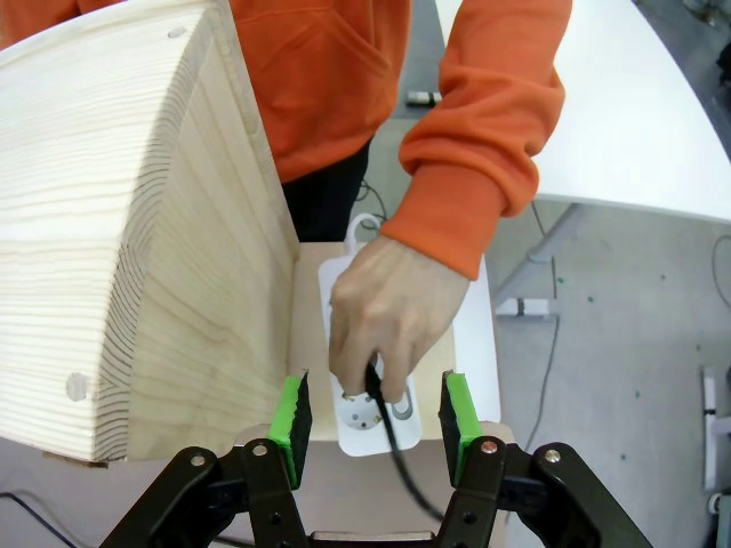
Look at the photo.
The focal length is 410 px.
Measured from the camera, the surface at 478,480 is 0.090 meters away.
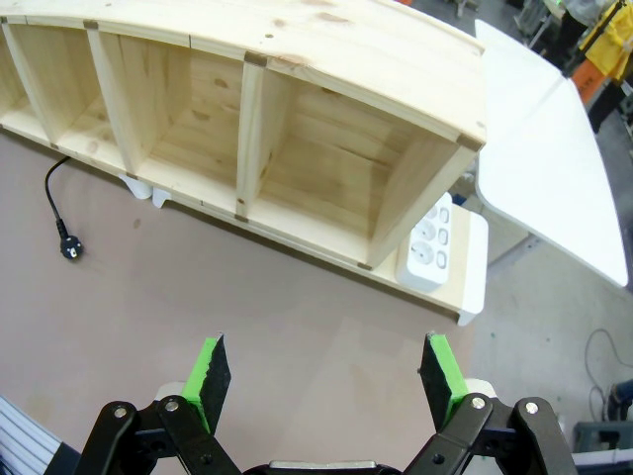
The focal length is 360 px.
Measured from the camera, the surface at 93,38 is 0.276 meters away.
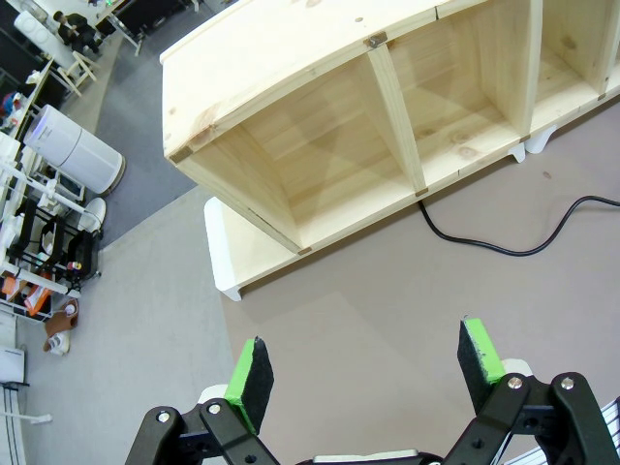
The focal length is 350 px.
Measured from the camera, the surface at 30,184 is 1.792 meters away.
